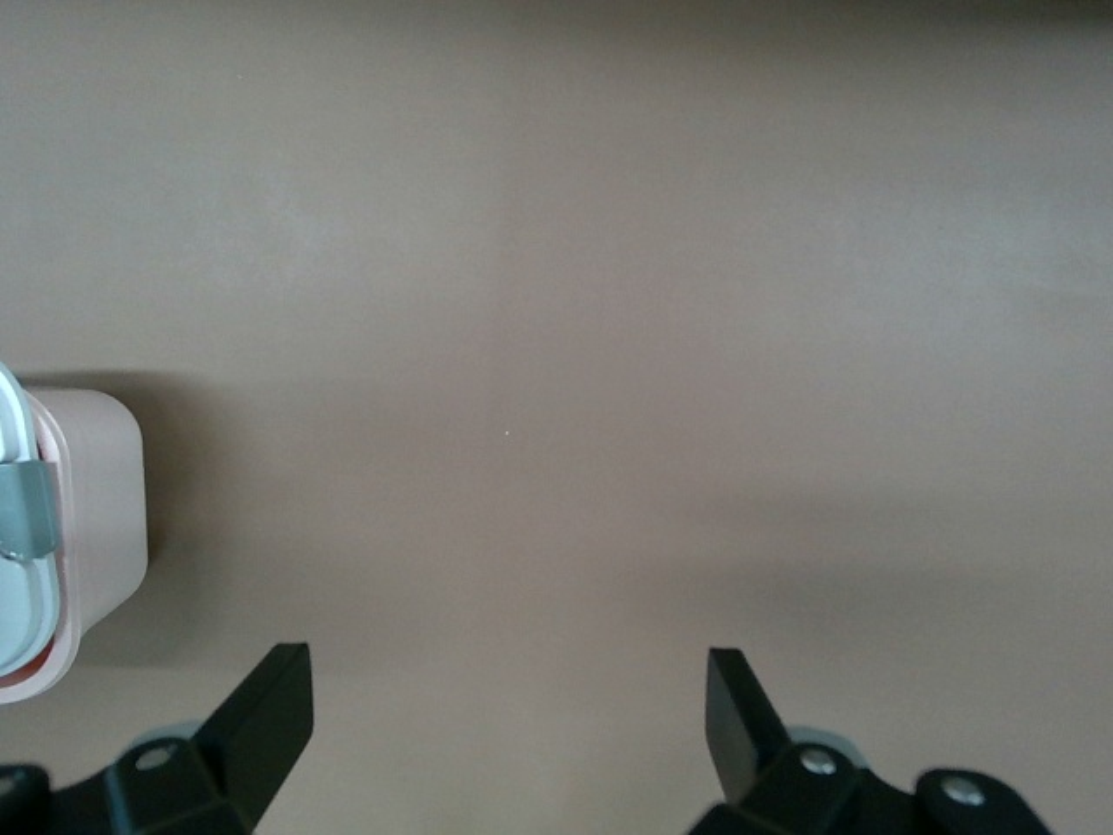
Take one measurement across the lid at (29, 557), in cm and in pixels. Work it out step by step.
Actual size ≈ 17.7 cm
Endpoints: (29, 411), (29, 661)
Size in pixels = 661 - 411 = 250 px
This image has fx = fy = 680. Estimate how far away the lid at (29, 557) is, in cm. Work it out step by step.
Depth = focal length * actual size / size in pixels = 680 * 17.7 / 250 = 48.1 cm
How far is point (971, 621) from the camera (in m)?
0.622
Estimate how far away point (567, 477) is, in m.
0.603
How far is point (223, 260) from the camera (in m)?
0.578
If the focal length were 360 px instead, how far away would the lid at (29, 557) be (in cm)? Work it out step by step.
Depth = focal length * actual size / size in pixels = 360 * 17.7 / 250 = 25.5 cm
